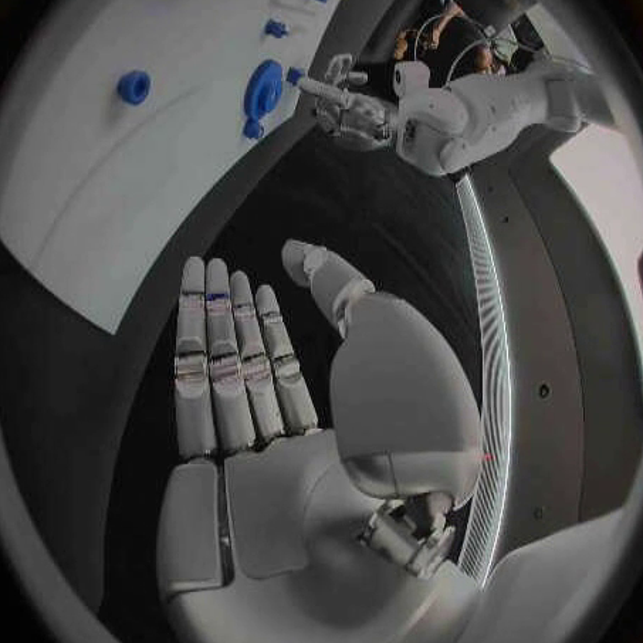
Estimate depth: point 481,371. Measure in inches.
The z-distance from the camera to point 481,371 is 56.8 in.
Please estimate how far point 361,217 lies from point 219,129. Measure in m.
Point 361,217 and point 219,129 sit about 0.975 m from each other.
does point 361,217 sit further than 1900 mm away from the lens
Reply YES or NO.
NO
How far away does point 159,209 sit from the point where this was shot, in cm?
From the lens, point 159,209 is about 12.2 cm away.
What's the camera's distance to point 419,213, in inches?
In camera coordinates, point 419,213 has a depth of 54.6 in.
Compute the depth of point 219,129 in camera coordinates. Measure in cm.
Point 219,129 appears at a camera distance of 14.1 cm.
